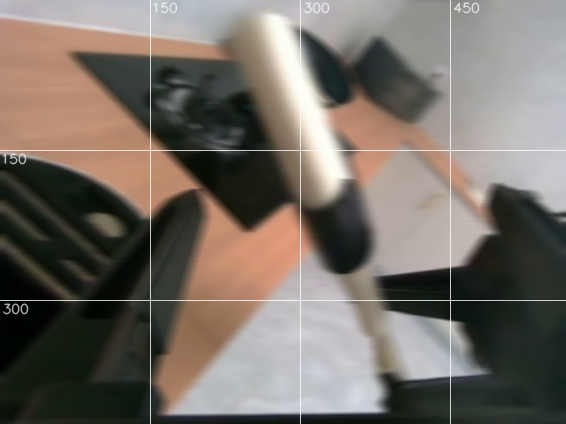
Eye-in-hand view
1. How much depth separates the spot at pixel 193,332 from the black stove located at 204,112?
It's 11.0 in farther away.
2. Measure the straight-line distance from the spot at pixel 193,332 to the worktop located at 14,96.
About 14.0 in apart.
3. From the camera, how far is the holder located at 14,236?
Roughly 7.1 in.
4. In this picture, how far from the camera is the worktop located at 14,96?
18.9 in from the camera.
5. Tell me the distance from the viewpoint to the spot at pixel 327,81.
I'd estimate 43.0 in.
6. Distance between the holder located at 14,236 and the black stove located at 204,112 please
It's about 21.4 in.
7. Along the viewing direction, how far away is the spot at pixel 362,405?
Depth: 61.0 in.
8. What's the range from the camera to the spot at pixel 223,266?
About 19.8 in.
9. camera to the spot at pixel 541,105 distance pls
The camera is 56.9 in from the spot at pixel 541,105.
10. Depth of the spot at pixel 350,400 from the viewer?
I'd estimate 60.9 in.
